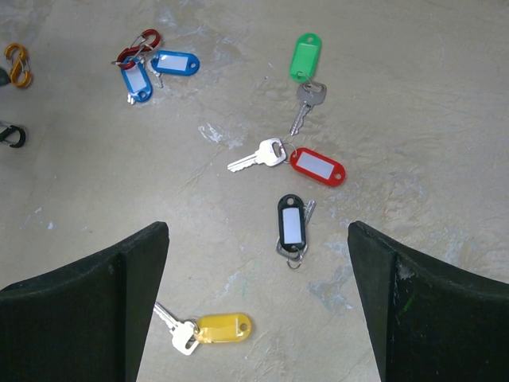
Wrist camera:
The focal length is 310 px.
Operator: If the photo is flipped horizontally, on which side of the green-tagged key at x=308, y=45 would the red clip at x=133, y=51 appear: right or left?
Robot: right
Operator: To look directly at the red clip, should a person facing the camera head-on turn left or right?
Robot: right
